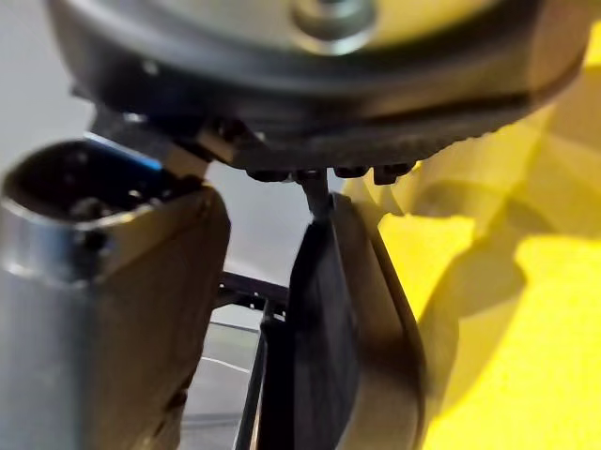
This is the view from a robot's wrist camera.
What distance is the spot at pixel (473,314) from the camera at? 4.1 in.
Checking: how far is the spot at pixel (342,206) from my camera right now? 8.1 in.
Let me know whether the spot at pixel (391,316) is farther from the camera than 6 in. Nope.
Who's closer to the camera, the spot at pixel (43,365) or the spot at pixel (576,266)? The spot at pixel (43,365).
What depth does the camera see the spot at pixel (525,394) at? 3.2 in.
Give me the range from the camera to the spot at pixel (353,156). 2.7 in.
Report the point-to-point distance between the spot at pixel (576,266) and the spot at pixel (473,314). 1.5 in.
